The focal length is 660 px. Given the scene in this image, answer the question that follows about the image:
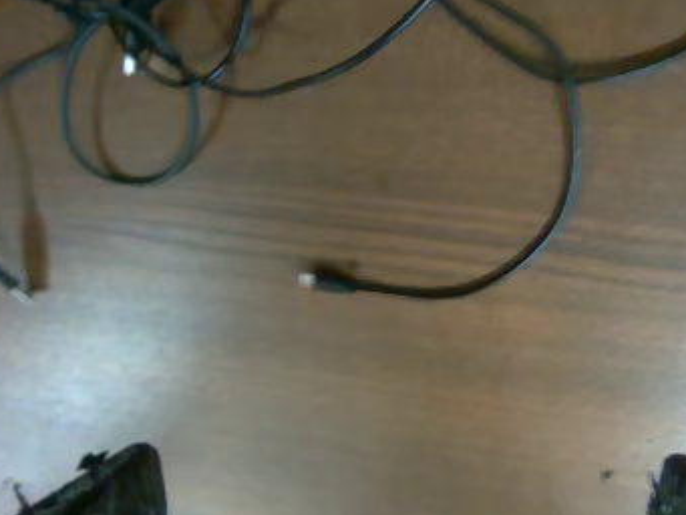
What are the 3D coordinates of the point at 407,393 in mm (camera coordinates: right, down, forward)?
(34, 70, 337)

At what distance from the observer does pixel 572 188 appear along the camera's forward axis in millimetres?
274

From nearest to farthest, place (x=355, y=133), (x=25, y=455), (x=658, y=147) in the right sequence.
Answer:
(x=658, y=147), (x=355, y=133), (x=25, y=455)

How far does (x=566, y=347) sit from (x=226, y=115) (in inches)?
7.78

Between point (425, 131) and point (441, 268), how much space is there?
65 millimetres

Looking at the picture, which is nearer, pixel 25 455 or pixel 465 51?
pixel 465 51

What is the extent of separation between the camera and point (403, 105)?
291mm

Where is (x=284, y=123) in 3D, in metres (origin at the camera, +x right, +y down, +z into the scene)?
(-0.027, -0.064, 0.315)

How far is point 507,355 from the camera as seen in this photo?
0.311 metres

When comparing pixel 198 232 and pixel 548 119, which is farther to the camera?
pixel 198 232

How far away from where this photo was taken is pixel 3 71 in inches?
14.37

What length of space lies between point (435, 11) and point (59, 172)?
225 mm

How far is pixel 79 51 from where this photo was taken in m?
0.344

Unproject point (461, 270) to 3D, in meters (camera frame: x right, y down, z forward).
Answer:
(0.057, 0.006, 0.305)

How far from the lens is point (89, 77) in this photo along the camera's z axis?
13.65 inches

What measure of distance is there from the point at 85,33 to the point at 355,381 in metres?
0.222

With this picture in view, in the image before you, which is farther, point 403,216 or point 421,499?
point 421,499

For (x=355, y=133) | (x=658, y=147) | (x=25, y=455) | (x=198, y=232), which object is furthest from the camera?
(x=25, y=455)

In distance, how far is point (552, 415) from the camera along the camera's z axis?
0.312 metres

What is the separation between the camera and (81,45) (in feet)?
1.121

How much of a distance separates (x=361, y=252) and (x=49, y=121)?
18.4 centimetres

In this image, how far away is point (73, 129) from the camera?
0.360 m

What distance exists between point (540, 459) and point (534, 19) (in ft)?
0.691
